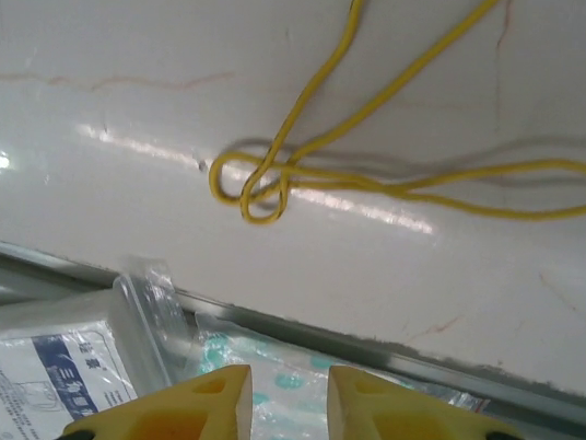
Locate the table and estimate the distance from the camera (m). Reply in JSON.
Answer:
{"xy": [102, 36], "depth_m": 0.131}

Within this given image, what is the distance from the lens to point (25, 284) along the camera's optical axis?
0.576 feet

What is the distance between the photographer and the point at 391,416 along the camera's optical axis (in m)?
0.070

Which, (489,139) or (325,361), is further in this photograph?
(325,361)

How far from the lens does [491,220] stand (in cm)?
14.2

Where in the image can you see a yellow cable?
(266, 184)

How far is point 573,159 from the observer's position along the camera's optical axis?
0.430 ft

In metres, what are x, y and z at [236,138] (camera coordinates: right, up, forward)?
(-0.018, 0.026, 0.140)

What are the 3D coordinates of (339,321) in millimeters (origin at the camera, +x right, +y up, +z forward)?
(18, -40, 167)

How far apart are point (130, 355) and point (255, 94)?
0.111m

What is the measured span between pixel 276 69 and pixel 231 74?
14mm

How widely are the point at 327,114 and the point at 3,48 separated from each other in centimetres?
10.5

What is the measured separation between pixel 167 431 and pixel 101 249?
0.362ft

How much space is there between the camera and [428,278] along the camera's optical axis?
0.154 m

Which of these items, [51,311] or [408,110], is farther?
[51,311]

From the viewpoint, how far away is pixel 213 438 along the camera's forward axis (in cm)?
6.2

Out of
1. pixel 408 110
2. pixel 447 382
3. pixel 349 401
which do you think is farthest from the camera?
pixel 447 382

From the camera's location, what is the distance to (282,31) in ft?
0.410

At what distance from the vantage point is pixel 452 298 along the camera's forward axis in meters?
0.157
